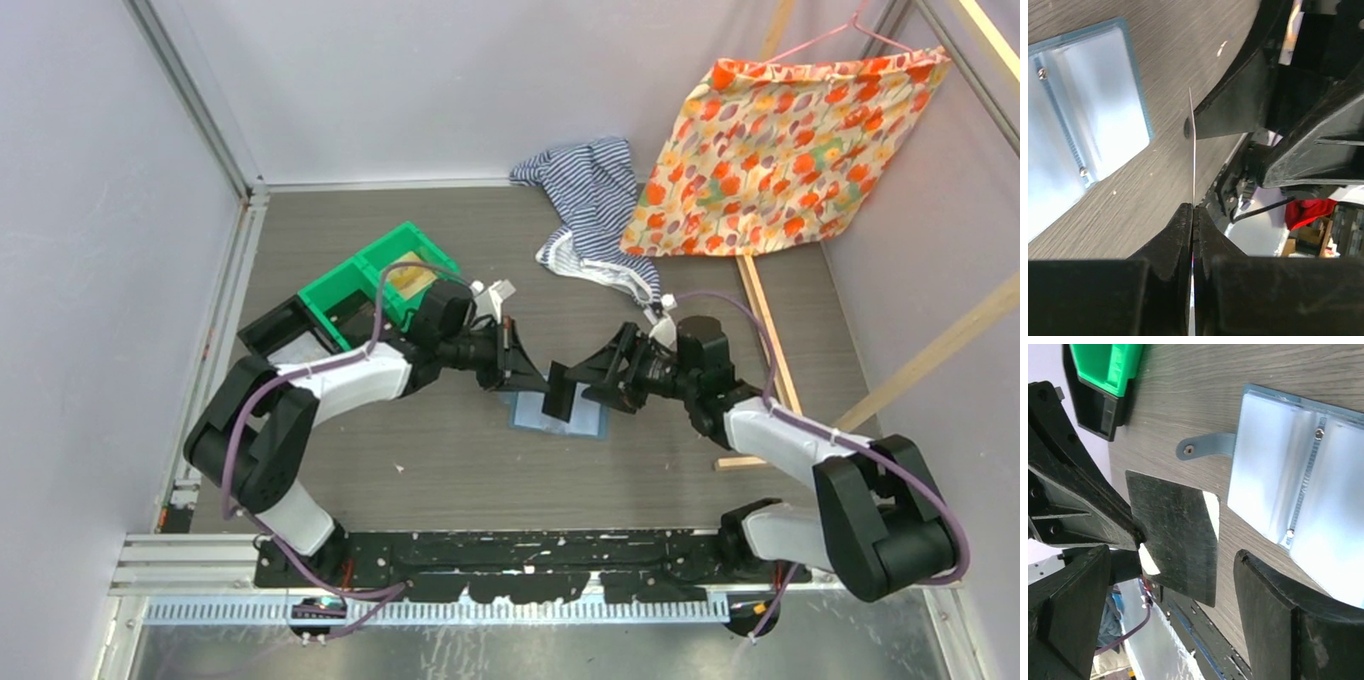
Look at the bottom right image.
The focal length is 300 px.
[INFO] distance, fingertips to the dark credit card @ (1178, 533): 1.5 cm.
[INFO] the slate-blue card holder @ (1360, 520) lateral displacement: Right: 9.8 cm.
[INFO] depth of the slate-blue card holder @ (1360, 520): 15.5 cm.
